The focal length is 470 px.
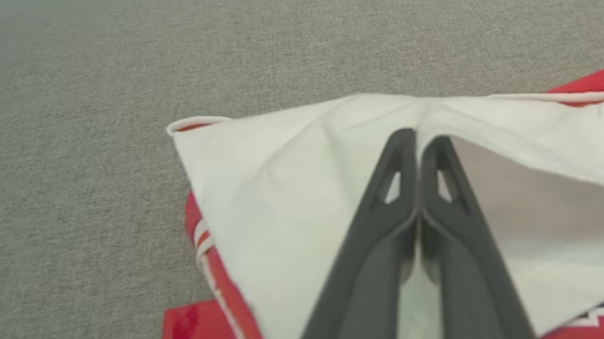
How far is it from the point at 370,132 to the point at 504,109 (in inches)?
1.66

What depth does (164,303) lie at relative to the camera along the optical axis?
7.30 inches

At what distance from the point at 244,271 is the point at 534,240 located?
7.1cm

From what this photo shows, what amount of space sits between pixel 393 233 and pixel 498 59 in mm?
194

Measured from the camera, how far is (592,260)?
0.106m

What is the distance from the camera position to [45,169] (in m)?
0.245

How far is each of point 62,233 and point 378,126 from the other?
5.97 inches

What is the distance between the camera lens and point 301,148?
133mm

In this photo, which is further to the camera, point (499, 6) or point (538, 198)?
point (499, 6)

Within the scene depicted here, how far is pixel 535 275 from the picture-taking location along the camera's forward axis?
107 mm

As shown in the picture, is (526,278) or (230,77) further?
(230,77)

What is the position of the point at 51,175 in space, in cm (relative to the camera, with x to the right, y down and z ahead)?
(-11.2, 0.2, 24.1)

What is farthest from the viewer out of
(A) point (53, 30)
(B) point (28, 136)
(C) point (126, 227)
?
(A) point (53, 30)

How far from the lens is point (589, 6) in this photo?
25.3 centimetres

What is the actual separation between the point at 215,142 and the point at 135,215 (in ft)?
0.246

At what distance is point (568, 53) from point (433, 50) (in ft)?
0.243

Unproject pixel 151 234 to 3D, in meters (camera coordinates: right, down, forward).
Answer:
(-0.058, 0.025, 0.206)

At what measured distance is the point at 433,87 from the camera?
22.9cm

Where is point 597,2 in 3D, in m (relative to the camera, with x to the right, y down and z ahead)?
(0.183, -0.104, 0.255)

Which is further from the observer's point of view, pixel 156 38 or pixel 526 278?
pixel 156 38

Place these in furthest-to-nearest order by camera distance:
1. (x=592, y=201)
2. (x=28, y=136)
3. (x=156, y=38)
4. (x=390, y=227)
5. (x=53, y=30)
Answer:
(x=53, y=30) → (x=156, y=38) → (x=28, y=136) → (x=592, y=201) → (x=390, y=227)

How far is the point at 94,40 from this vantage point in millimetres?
327

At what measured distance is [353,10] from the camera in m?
0.295
